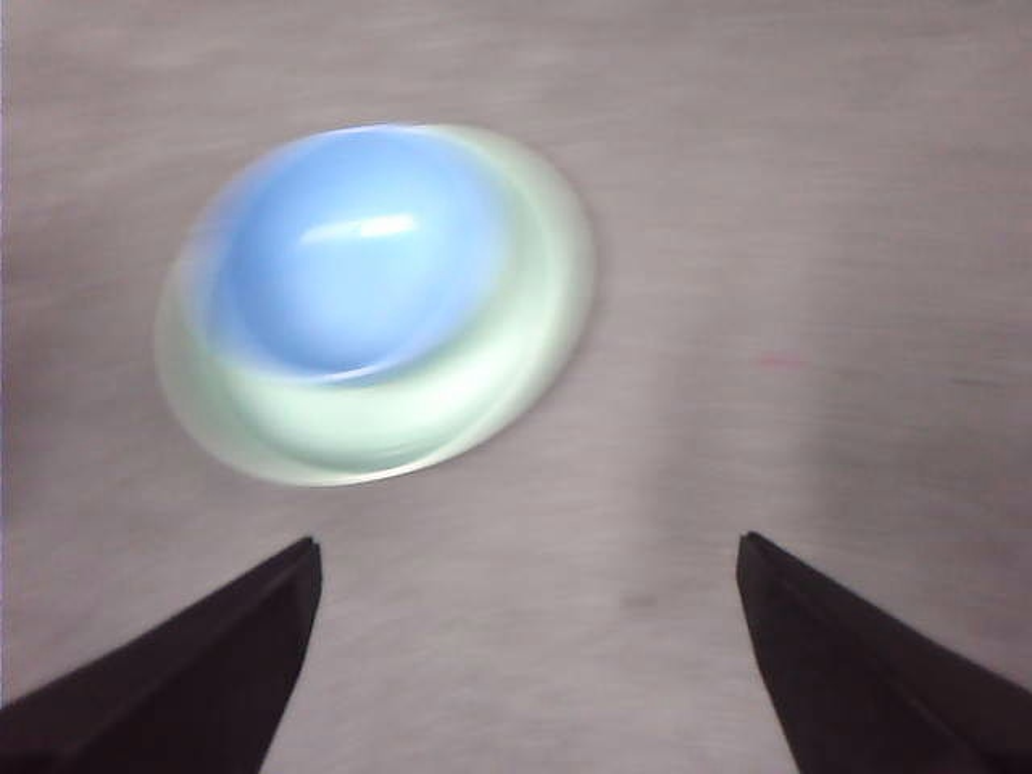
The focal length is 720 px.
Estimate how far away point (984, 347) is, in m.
0.349
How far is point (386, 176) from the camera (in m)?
0.386
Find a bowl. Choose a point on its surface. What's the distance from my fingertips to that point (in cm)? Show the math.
Where the fingertips would meet: at (534, 559), depth ≈ 12.3 cm
Bowl: at (363, 266), depth ≈ 39.8 cm
Forward = object depth - fingertip depth = 39.8 - 12.3 = 27.5 cm
Right of the fingertips ≈ -9.1 cm
Down from the fingertips ≈ -9.4 cm
Total distance = √(forward² + right² + down²) = √(27.5² + (-9.1)² + (-9.4)²) = 30.5 cm
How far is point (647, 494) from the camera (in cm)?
33.7
